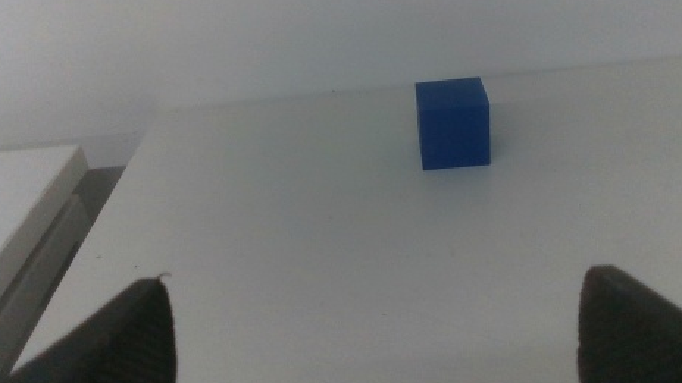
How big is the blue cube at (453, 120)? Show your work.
Real span ≈ 6.7 cm
Opposite edges: (450, 79), (458, 166)
Apparent span = √((458 - 450)² + (166 - 79)²) = 87 px
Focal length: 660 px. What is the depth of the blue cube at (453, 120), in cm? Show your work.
Distance from the camera = focal length · real span / apparent span = 660 · 6.7 / 87 = 50.8 cm
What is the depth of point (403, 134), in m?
0.573
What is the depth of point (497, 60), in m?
0.642
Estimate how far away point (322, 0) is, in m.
0.613
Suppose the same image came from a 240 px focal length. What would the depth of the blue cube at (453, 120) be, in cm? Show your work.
Distance from the camera = focal length · real span / apparent span = 240 · 6.7 / 87 = 18.5 cm
